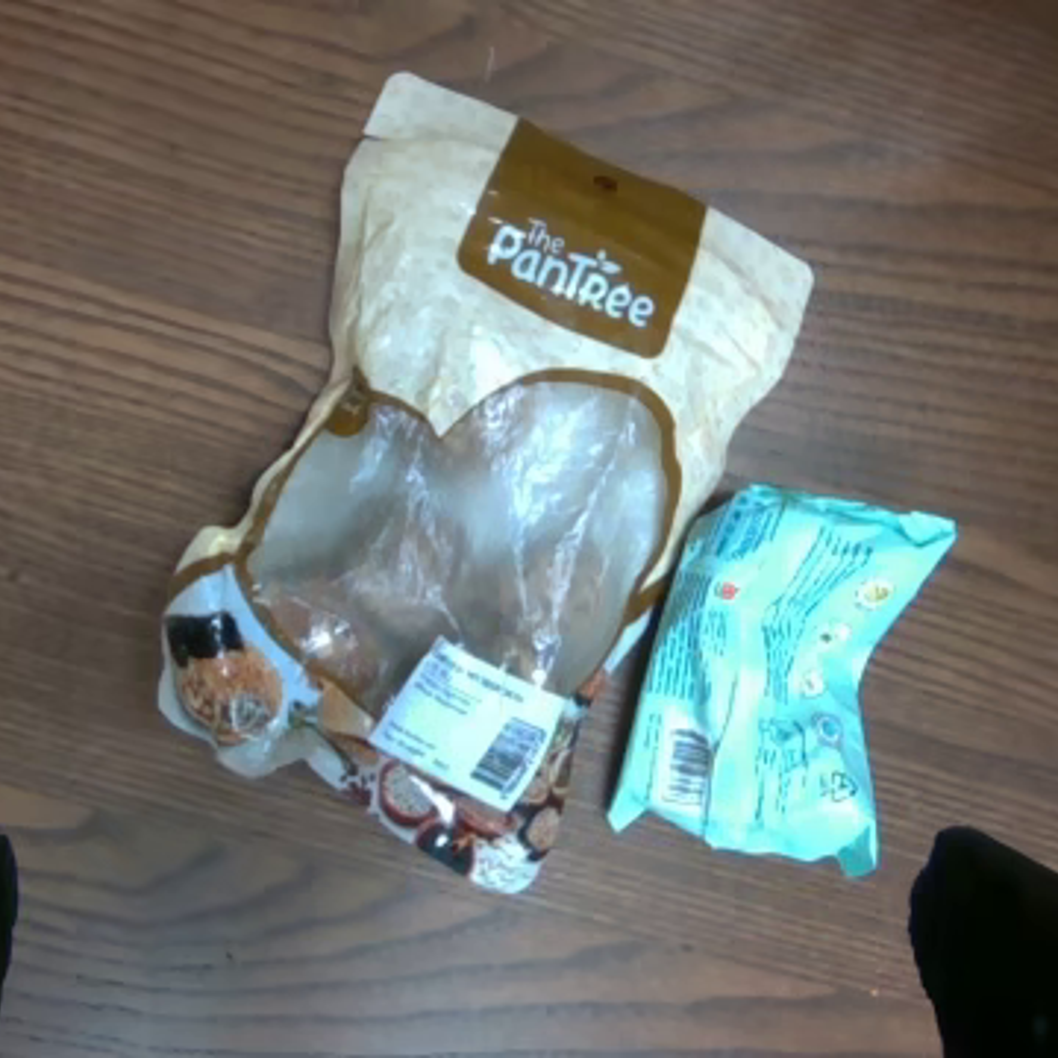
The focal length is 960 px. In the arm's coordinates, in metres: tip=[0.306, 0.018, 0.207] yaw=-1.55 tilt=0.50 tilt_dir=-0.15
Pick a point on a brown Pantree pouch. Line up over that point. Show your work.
Brown Pantree pouch: pixel (404, 618)
Going straight down, the gripper lands at: (391, 671)
Error right in the picture: about 0.003 m
Error up in the picture: about 0.016 m
Picture right, in the arm's axes = (cos(yaw), sin(yaw)) = (cos(-1.55), sin(-1.55)) = (0.021, -1.000)
Picture up, in the arm's axes = (-sin(yaw), cos(yaw)) = (1.000, 0.021)
Move = error right * picture right + error up * picture up = 0.003 * (0.021, -1.000) + 0.016 * (1.000, 0.021) = (0.016, -0.003) m
Target = tip + move = (0.306, 0.018) + (0.016, -0.003) = (0.322, 0.015) m
Length of the move = sqrt(0.016^2 + (-0.003)^2) = 0.016 m
Lined up before moving (within 0.02 m)? 0.016 < 0.02, so yes
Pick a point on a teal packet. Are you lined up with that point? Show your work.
Teal packet: pixel (809, 568)
Going straight down, the gripper lands at: (391, 671)
Error right in the picture: about 0.125 m
Error up in the picture: about 0.031 m
Picture right, in the arm's axes = (cos(yaw), sin(yaw)) = (cos(-1.55), sin(-1.55)) = (0.021, -1.000)
Picture up, in the arm's axes = (-sin(yaw), cos(yaw)) = (1.000, 0.021)
Move = error right * picture right + error up * picture up = 0.125 * (0.021, -1.000) + 0.031 * (1.000, 0.021) = (0.034, -0.124) m
Target = tip + move = (0.306, 0.018) + (0.034, -0.124) = (0.340, -0.106) m
Length of the move = sqrt(0.034^2 + (-0.124)^2) = 0.129 m
Lined up (within 0.02 m)? 0.129 >= 0.02, so no
